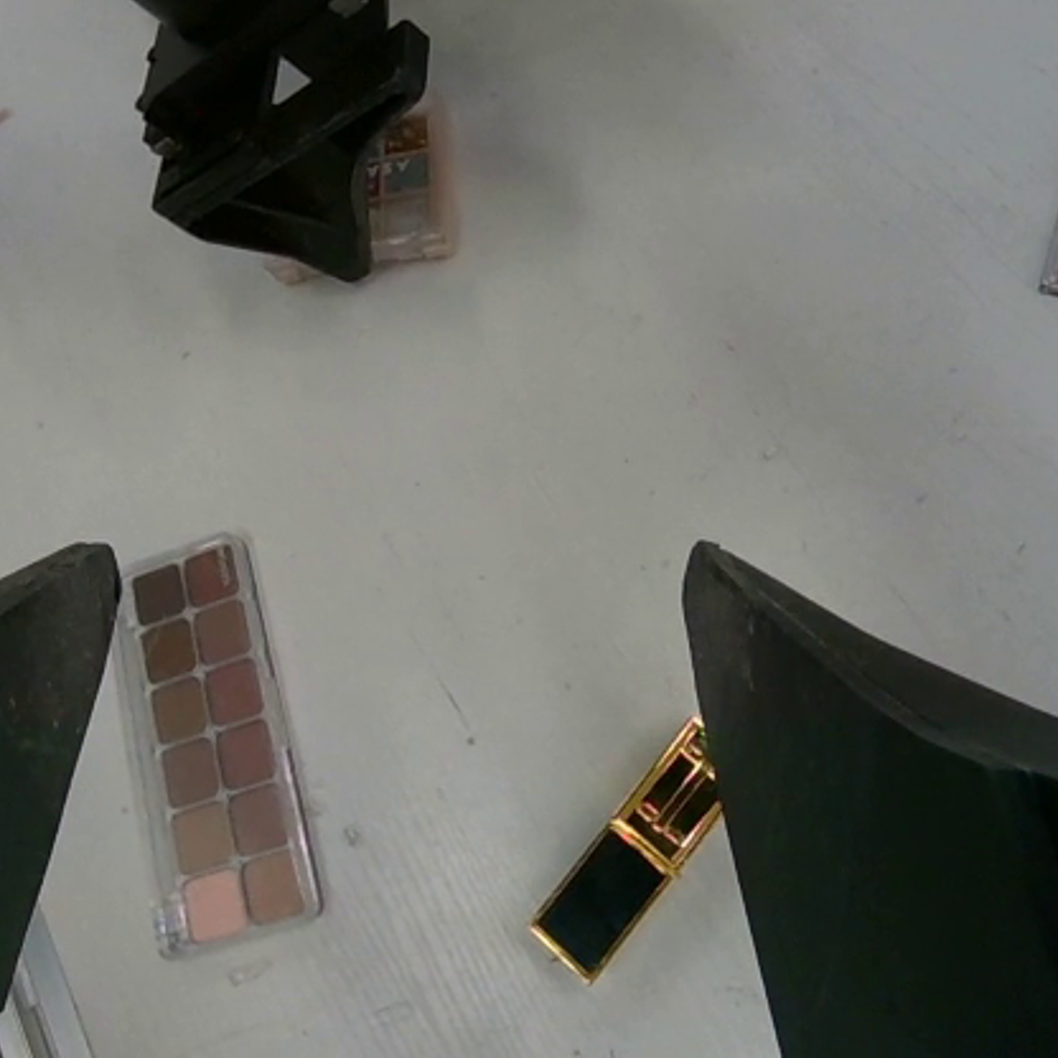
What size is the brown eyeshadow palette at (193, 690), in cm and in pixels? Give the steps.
Real size ≈ 12.9 cm
Edges: (168, 556), (242, 938)
Size in pixels = √((242 − 168)² + (938 − 556)²) = 389 px
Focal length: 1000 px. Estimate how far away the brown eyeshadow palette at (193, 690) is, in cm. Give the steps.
Depth = focal length × real size ÷ size in pixels = 1000 × 12.9 ÷ 389 = 33.2 cm
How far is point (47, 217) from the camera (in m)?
0.430
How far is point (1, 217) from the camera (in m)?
0.437
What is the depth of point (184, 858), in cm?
32.1
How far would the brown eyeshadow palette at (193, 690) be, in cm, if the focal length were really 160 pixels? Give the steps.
Depth = focal length × real size ÷ size in pixels = 160 × 12.9 ÷ 389 = 5.3 cm
